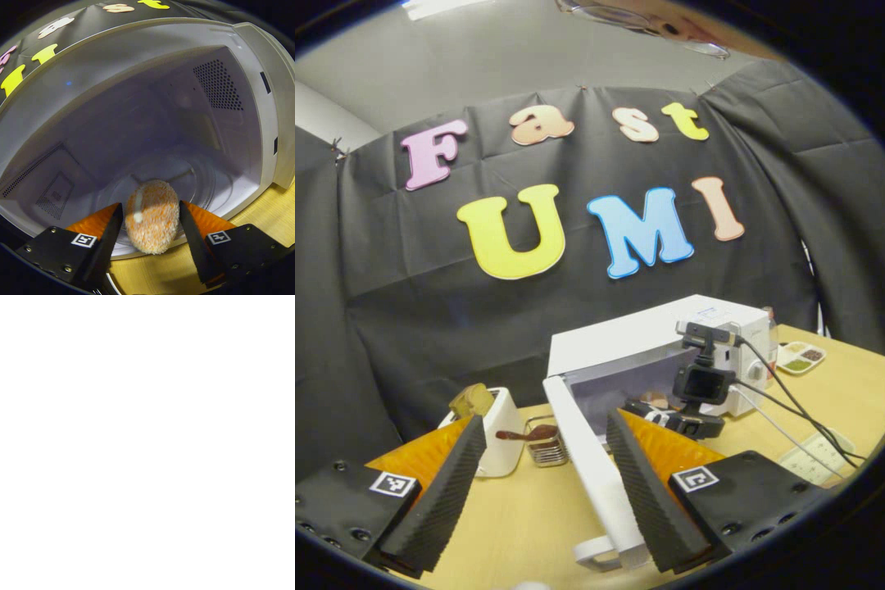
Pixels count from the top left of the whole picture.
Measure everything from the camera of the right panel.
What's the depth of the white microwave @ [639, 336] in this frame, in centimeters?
The camera is 51.8 centimeters from the white microwave @ [639, 336].

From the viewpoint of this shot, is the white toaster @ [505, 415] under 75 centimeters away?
Yes

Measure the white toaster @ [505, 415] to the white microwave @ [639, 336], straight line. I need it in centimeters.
Roughly 35.1 centimeters.

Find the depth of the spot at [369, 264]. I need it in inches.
Maybe 25.4 inches.

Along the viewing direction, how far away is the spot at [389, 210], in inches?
It's roughly 27.1 inches from the lens.

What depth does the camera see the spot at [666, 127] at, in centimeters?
That's 95.8 centimeters.

